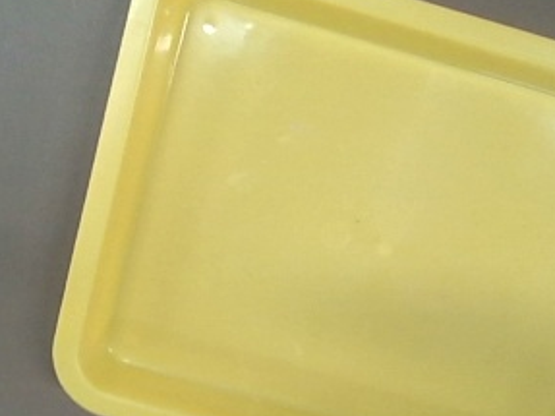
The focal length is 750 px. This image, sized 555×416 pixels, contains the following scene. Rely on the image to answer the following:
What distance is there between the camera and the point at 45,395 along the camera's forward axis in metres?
0.452

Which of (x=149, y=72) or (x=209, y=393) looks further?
(x=209, y=393)

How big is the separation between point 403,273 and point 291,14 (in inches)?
6.26

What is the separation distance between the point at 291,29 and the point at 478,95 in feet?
0.363

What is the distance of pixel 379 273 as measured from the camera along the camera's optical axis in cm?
43.4

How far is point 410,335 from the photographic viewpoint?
0.439 meters

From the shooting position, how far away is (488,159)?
1.392 ft

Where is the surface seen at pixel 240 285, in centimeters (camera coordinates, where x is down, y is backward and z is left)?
(4.6, -43.8, 2.1)

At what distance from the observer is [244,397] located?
44.6cm

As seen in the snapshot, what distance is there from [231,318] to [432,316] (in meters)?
0.119

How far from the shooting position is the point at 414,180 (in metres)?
0.427

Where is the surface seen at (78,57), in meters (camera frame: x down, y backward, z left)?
(-0.084, -0.427, 0.111)

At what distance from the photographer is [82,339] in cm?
42.3

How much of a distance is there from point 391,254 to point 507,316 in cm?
7.9

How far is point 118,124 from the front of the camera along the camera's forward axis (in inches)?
16.00

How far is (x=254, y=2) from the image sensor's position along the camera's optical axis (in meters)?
0.415

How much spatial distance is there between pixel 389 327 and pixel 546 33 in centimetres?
18.8

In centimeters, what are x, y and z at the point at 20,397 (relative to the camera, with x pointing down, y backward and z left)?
(11.6, -45.2, 15.7)

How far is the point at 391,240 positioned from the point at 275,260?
68 mm

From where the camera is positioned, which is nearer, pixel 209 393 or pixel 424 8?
pixel 424 8
